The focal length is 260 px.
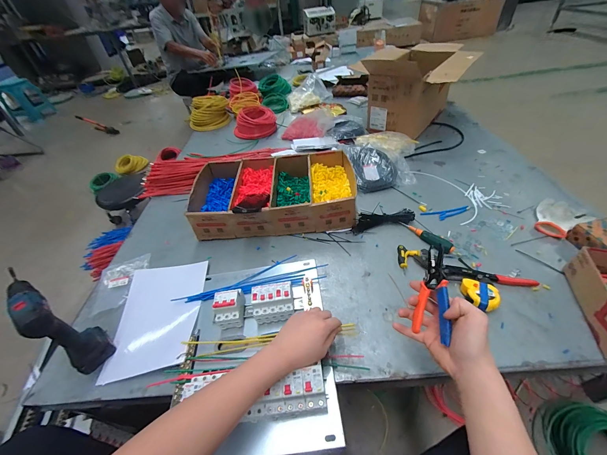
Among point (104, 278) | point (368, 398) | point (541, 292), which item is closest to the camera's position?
point (541, 292)

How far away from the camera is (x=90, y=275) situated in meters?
1.292

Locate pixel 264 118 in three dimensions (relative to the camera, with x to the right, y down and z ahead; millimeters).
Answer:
(-207, -585, 1414)

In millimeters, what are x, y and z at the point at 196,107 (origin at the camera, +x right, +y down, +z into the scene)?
(-602, -679, 1485)

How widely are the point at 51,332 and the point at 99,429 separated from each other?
0.365 m

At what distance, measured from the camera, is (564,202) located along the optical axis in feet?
2.698

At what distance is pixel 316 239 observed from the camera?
2.657 ft

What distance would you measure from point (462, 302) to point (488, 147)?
39.95 inches

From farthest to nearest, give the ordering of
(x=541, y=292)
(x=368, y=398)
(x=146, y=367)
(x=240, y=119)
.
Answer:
(x=240, y=119), (x=368, y=398), (x=541, y=292), (x=146, y=367)

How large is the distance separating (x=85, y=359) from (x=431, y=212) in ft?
3.222

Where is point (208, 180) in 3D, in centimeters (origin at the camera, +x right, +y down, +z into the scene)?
(-35.0, -17.5, 96.7)

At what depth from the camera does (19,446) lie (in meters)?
0.424

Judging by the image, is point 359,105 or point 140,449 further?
point 359,105

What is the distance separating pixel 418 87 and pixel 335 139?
0.389 metres

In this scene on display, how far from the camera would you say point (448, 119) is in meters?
1.339

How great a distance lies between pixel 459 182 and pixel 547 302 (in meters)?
0.481

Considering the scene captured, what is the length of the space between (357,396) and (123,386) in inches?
27.50

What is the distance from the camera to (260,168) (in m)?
0.994

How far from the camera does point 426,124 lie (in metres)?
1.300

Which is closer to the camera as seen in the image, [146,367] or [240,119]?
[146,367]

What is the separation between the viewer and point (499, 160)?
3.413 feet

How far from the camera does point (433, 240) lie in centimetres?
74.1
